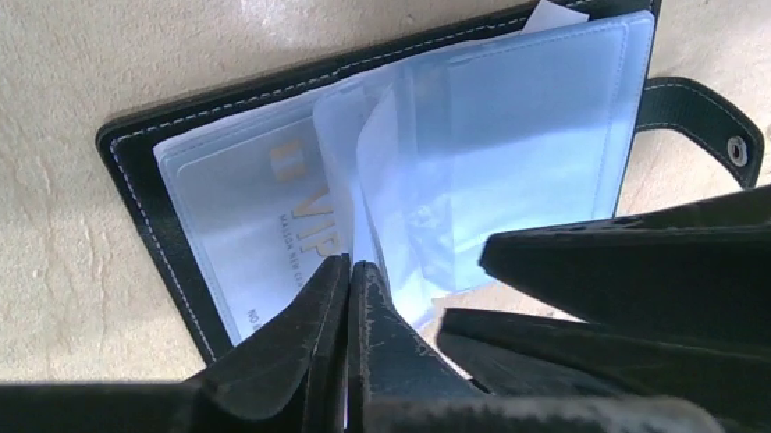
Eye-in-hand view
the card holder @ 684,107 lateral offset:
Right 11 cm
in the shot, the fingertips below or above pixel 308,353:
Above
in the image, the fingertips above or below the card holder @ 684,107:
Below
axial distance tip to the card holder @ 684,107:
7 cm
